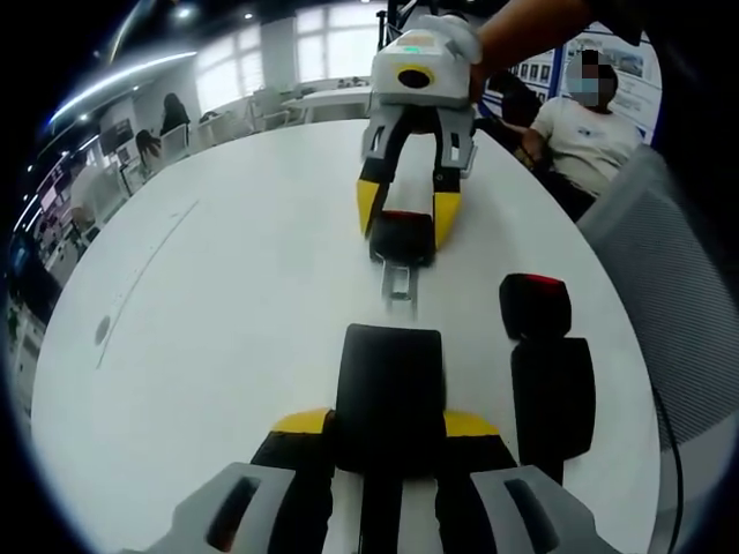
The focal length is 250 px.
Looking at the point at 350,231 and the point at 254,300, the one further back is the point at 350,231.
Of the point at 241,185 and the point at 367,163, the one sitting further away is the point at 241,185.
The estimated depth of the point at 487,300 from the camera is 17.5 centimetres.
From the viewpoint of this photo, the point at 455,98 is 14.4 centimetres away.
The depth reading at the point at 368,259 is 20.1 centimetres.
